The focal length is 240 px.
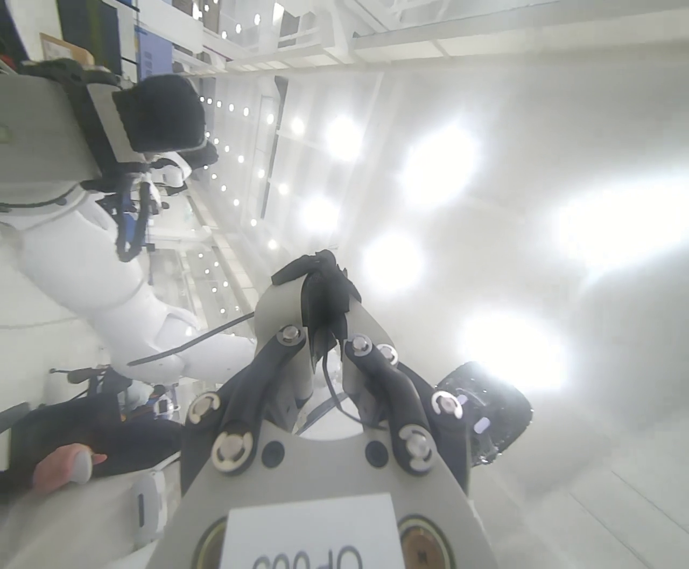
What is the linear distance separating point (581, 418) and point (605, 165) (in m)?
3.01

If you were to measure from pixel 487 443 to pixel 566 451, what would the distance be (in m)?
4.27

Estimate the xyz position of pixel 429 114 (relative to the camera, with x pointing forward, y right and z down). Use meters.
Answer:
(3.643, 1.483, -2.550)

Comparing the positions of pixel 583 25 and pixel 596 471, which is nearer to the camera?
pixel 583 25

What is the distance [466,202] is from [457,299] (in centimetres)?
138.8

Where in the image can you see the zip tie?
(194,340)

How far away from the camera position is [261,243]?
6206 mm

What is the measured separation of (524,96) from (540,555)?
6.04m

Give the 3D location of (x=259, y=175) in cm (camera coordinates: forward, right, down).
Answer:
(606.5, -182.9, -271.4)

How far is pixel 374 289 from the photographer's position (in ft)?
13.79

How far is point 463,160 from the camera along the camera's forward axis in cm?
341.3

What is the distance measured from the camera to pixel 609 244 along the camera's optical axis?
8.683ft

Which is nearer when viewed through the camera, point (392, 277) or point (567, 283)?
point (567, 283)

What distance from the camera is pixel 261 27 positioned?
4976mm

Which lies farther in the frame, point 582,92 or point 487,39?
point 487,39

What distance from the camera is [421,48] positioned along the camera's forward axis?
11.754 ft

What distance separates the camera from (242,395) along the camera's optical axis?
0.240 feet

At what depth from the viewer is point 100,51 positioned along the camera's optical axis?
6.104ft
